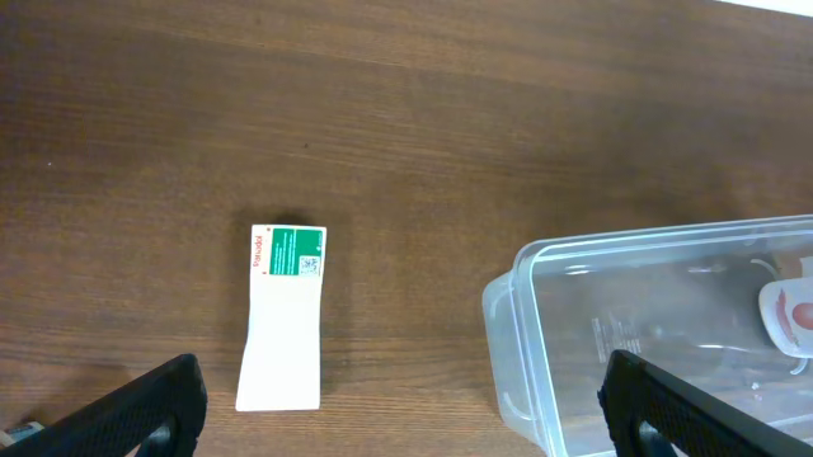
Query: Pulling the container located at [661, 331] toward the side edge of the photo it's closest to: left or right?
Result: Right.
Query: If the robot grabbed at the view's centre and missed the container located at [661, 331], which way should the next attempt move, right or left?
Result: Right.
